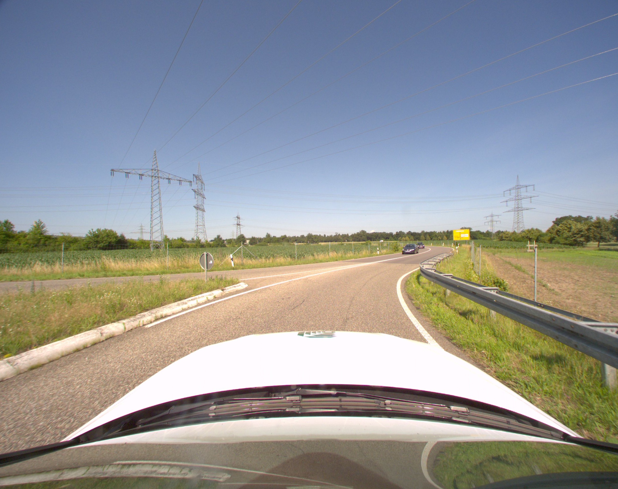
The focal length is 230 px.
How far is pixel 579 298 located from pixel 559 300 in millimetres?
1034

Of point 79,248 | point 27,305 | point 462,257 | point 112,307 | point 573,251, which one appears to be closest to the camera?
point 112,307

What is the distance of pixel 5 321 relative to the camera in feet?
12.8

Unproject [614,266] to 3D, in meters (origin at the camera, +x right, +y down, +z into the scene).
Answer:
(28.03, 2.18, 21.55)

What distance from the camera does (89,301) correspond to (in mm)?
4821

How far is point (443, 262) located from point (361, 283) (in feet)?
27.6

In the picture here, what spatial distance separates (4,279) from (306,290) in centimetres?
1589

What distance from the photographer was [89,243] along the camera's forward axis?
75.5 metres

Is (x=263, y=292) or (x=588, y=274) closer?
(x=263, y=292)

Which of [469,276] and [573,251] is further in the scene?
[573,251]

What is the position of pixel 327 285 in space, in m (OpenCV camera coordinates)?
(0.55, 1.58, 8.76)

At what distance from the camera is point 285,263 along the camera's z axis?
19.7 metres

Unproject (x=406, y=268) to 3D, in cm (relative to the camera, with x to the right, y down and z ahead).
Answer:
(600, 159, 1484)

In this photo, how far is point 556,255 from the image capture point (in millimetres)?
35587

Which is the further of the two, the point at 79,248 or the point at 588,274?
the point at 79,248

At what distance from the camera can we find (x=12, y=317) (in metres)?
4.21

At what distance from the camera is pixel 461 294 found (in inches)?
191

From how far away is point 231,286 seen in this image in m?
7.91

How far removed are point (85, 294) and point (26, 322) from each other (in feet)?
7.27

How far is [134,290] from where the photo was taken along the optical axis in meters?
6.02

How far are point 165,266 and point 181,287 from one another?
1037cm

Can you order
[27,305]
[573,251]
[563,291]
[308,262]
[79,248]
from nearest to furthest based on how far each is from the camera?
[27,305], [563,291], [308,262], [573,251], [79,248]

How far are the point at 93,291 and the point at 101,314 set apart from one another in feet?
6.80
